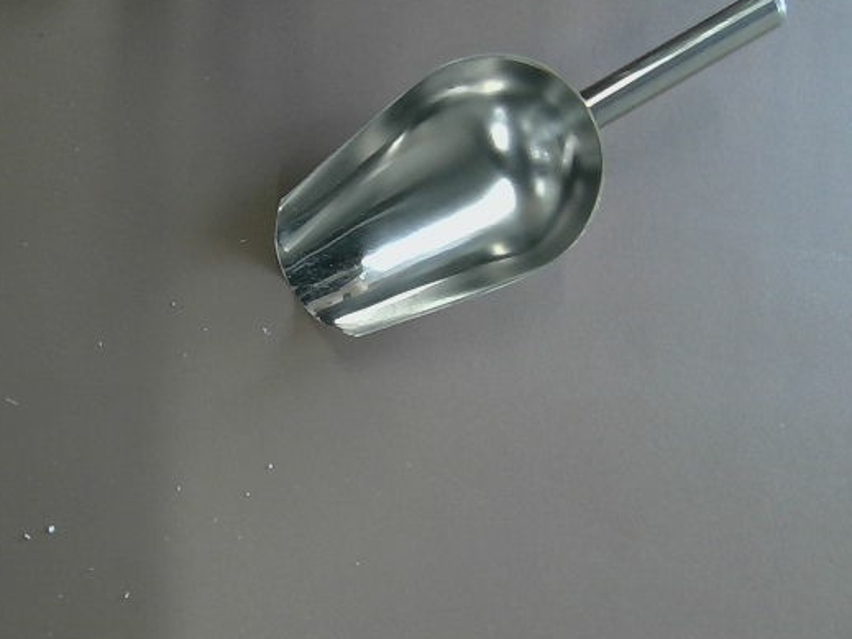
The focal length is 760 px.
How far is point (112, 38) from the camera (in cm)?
35.4
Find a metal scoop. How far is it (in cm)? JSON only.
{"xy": [467, 186], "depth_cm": 34.1}
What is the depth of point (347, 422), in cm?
36.0
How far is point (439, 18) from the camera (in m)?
0.367
